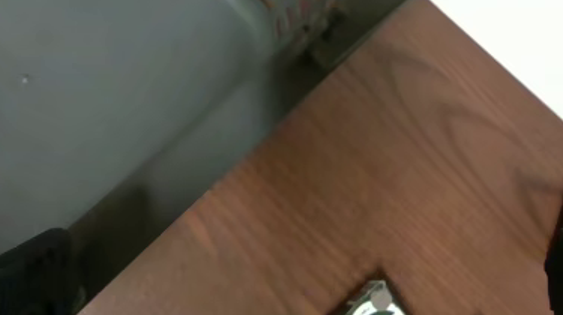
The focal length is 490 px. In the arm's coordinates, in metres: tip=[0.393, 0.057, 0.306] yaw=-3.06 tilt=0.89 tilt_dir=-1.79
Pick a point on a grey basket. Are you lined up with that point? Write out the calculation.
Grey basket: pixel (66, 56)
Spot straight below the gripper: (158, 273)
Offset right in the picture ≈ -0.087 m
Offset up in the picture ≈ 0.150 m
Picture right, in the arm's axes = (cos(yaw), sin(yaw)) = (cos(-3.06), sin(-3.06)) = (-0.997, -0.082)
Picture up, in the arm's axes = (-sin(yaw), cos(yaw)) = (0.082, -0.997)
Move = offset right · picture right + offset up · picture up = -0.087 · (-0.997, -0.082) + 0.150 · (0.082, -0.997) = (0.099, -0.142) m
Target = tip + move = (0.393, 0.057) + (0.099, -0.142) = (0.492, -0.085) m
Distance to move = √(0.099² + (-0.142)²) = 0.173 m
Lined up (within 0.02 m)? 0.173 ≥ 0.02, so no
